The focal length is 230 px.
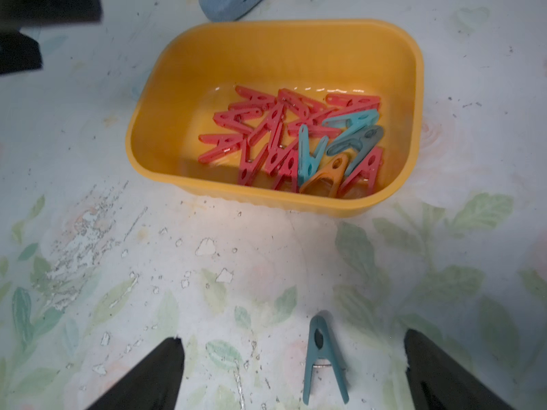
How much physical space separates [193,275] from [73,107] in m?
0.313

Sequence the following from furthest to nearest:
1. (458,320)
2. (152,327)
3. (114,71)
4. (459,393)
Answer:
(114,71)
(152,327)
(458,320)
(459,393)

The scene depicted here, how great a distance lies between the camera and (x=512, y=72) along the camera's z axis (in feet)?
0.751

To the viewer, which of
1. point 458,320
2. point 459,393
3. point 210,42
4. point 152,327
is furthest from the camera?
point 210,42

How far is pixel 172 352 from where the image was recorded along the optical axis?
0.305ft

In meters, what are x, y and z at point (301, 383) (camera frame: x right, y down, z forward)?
(0.023, 0.136, 0.184)

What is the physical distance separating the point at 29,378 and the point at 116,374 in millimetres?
97

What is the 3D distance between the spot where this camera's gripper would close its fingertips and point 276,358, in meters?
0.122

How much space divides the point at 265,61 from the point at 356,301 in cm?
25.4

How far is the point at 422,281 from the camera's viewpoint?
0.188 metres

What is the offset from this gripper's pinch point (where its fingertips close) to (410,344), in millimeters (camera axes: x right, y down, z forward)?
(46, -4, -10)

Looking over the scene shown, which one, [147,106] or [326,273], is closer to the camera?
[326,273]

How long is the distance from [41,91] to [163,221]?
322mm

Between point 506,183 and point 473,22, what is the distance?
0.621 ft

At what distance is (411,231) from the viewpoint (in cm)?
20.3

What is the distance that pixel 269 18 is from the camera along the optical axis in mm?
331

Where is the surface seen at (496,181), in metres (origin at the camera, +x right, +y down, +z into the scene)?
(0.205, -0.020, 0.200)

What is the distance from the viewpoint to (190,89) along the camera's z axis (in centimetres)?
27.7

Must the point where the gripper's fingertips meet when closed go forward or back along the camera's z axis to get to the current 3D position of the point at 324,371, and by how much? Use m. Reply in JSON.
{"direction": "forward", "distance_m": 0.090}

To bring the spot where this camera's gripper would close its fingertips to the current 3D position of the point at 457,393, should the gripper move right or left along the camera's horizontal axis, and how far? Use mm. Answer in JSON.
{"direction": "right", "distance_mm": 42}

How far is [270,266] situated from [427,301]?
0.451 feet

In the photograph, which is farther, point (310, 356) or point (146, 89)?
point (146, 89)

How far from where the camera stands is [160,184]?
27.9 cm

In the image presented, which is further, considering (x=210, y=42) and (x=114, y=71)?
(x=114, y=71)

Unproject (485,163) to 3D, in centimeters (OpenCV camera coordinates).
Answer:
(20.0, -3.6, 20.7)

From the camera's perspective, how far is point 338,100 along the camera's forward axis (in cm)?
25.6

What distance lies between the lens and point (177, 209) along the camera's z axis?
263 mm
